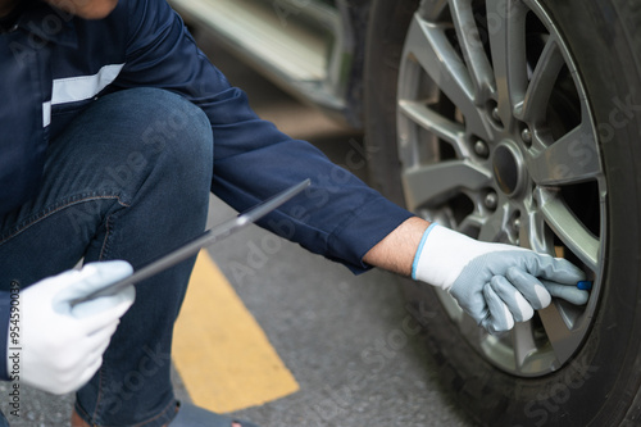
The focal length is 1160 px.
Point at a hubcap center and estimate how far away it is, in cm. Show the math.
Position in the image: (508, 168)
Edges: (504, 142), (512, 195)
Size in the image = √((512 − 504)² + (195 − 142)²) = 54 px
Physical size ≈ 6.0 cm
Distance from the camera = focal length × physical size / size in the image = 1160 × 6.0 / 54 = 128.9 cm
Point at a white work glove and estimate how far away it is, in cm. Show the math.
Position in the image: (494, 277)
Edges: (414, 258), (586, 299)
Size in the image = √((586 − 414)² + (299 − 258)²) = 177 px
Physical size ≈ 19.1 cm
Distance from the camera = focal length × physical size / size in the image = 1160 × 19.1 / 177 = 125.2 cm
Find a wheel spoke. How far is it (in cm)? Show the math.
Position in the image: (444, 69)
Edges: (413, 19), (486, 135)
Size in the image = √((486 − 413)² + (135 − 19)²) = 137 px
Physical size ≈ 16.4 cm
Distance from the camera = focal length × physical size / size in the image = 1160 × 16.4 / 137 = 138.9 cm
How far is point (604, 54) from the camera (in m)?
1.134
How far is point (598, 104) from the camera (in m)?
1.154
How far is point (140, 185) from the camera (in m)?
1.243
